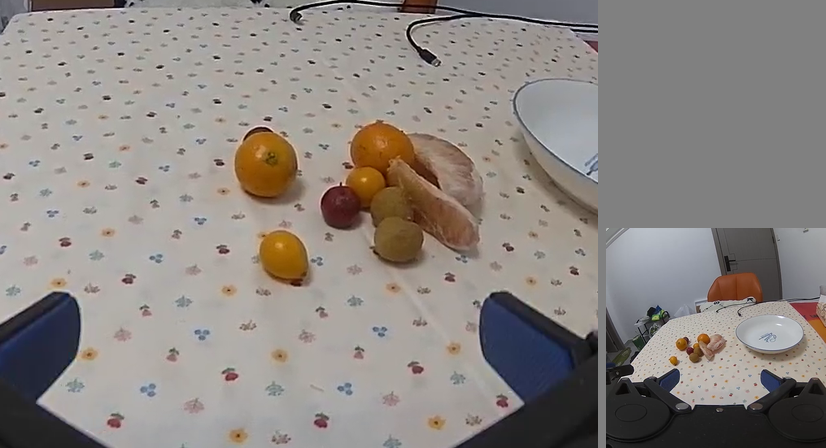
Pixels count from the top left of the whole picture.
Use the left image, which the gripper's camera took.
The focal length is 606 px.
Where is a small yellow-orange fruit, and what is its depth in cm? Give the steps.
Position in the image: (284, 255)
Edges: (283, 230), (283, 281)
Span in pixels = 281 - 230 = 51 px
True span: about 2.7 cm
Distance from the camera = focal length * true span / span in pixels = 606 * 2.7 / 51 = 32.1 cm
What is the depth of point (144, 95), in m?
0.476
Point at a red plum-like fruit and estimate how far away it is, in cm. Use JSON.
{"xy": [340, 207], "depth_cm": 35.7}
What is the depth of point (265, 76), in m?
0.533
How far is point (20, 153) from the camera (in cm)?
39.0
